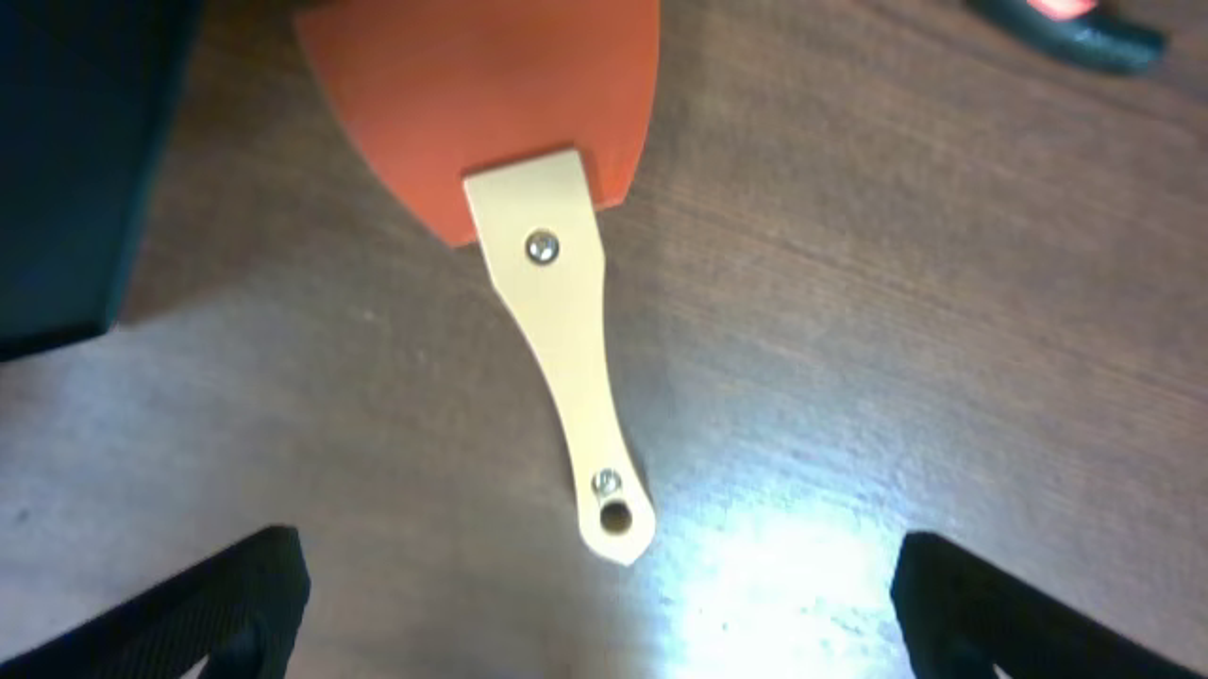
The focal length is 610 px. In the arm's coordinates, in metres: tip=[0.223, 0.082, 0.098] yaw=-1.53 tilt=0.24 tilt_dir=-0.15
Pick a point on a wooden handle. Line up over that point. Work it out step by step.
Wooden handle: at (531, 197)
Where the gripper would land: (585, 395)
Error right in the picture: about -0.015 m
Error up in the picture: about 0.059 m
Picture right, in the arm's axes = (cos(yaw), sin(yaw)) = (cos(-1.53), sin(-1.53)) = (0.041, -0.999)
Picture up, in the arm's axes = (-sin(yaw), cos(yaw)) = (0.999, 0.041)
Move = error right * picture right + error up * picture up = -0.015 * (0.041, -0.999) + 0.059 * (0.999, 0.041) = (0.058, 0.017) m
New position = tip + move = (0.223, 0.082) + (0.058, 0.017) = (0.281, 0.099) m
Distance to move = sqrt(0.058^2 + 0.017^2) = 0.060 m
Already lined up (within 0.02 m)? 0.060 >= 0.02, so no
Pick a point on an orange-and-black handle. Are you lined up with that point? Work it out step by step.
Orange-and-black handle: at (1071, 29)
Where the gripper would land: (585, 395)
Error right in the picture: about 0.135 m
Error up in the picture: about 0.106 m
Picture right, in the arm's axes = (cos(yaw), sin(yaw)) = (cos(-1.53), sin(-1.53)) = (0.041, -0.999)
Picture up, in the arm's axes = (-sin(yaw), cos(yaw)) = (0.999, 0.041)
Move = error right * picture right + error up * picture up = 0.135 * (0.041, -0.999) + 0.106 * (0.999, 0.041) = (0.111, -0.131) m
New position = tip + move = (0.223, 0.082) + (0.111, -0.131) = (0.334, -0.049) m
Distance to move = sqrt(0.111^2 + (-0.131)^2) = 0.172 m
Lined up (within 0.02 m)? 0.172 >= 0.02, so no
